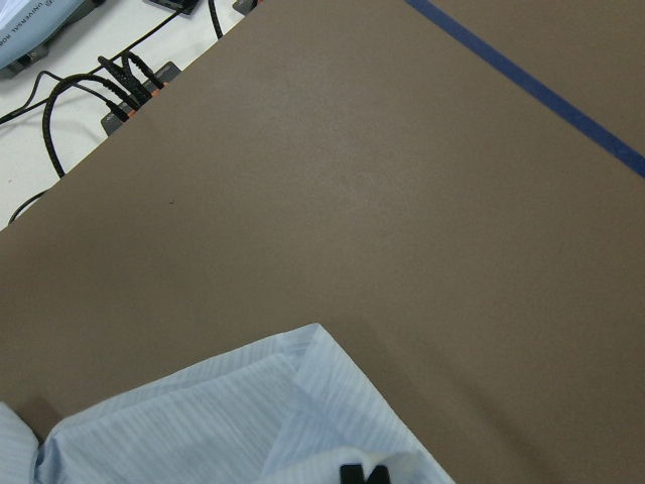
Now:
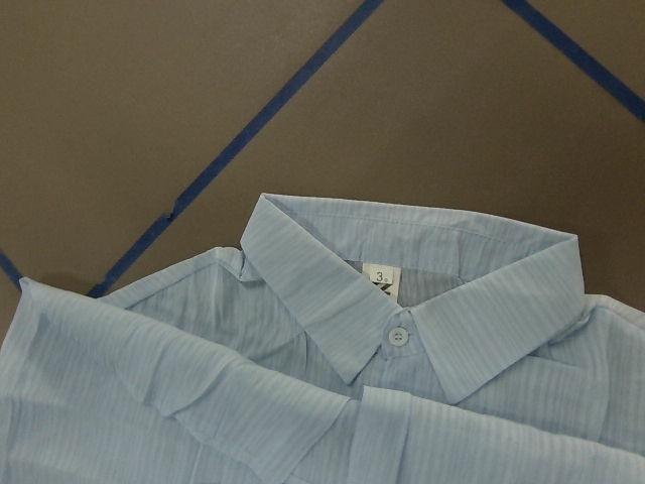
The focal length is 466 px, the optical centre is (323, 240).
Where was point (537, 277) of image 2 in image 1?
out of view
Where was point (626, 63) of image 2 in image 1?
out of view
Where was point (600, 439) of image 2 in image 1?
out of view
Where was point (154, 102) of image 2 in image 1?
out of view
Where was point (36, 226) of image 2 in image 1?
out of view
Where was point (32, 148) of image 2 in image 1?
out of view
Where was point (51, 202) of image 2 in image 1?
out of view
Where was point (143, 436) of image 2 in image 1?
out of view
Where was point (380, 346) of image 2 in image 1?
out of view
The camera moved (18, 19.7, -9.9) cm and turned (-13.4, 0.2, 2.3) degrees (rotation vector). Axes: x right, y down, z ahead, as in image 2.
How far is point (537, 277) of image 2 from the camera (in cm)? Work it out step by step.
Match in image 1: out of view, so can't triangulate
Depth: about 26.5 cm
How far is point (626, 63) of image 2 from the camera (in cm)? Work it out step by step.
Match in image 1: out of view, so can't triangulate
Depth: about 28.4 cm
